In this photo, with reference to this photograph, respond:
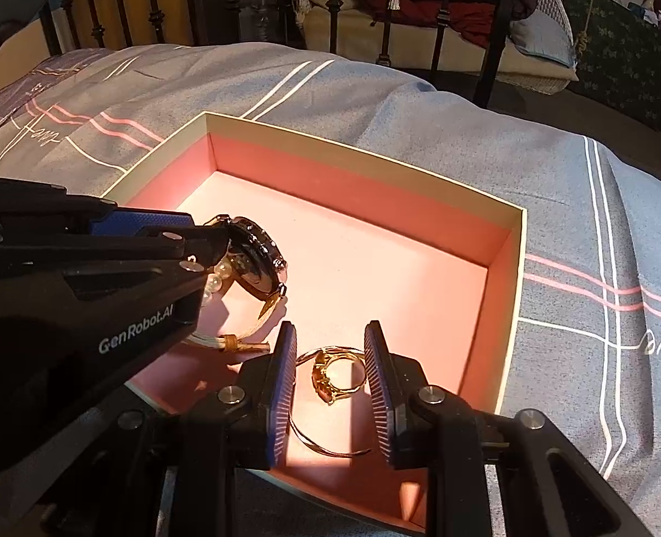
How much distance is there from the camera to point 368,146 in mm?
237

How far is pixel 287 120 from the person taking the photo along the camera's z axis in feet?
0.84

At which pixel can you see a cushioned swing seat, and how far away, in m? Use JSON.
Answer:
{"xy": [521, 59], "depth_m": 0.859}

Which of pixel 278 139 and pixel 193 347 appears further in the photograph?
pixel 278 139

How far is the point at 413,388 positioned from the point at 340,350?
7.0cm

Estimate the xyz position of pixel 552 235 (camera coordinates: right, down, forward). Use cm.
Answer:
(15.2, -2.0, 19.5)

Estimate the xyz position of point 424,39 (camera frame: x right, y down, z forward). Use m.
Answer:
(0.311, -0.741, 0.891)

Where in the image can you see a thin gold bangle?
(329, 447)

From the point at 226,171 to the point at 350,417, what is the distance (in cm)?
17.5

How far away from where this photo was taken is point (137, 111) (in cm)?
24.8

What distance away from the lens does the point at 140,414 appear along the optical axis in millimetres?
67

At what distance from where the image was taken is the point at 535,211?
0.21 m

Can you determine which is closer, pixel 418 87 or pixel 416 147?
pixel 416 147

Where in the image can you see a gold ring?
(335,375)

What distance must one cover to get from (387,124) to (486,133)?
9.2cm

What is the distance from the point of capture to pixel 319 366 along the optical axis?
0.486ft

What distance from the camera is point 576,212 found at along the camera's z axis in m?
0.21

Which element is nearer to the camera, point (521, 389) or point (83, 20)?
point (521, 389)

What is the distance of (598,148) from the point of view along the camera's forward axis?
251 mm

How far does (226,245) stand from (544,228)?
0.20 meters
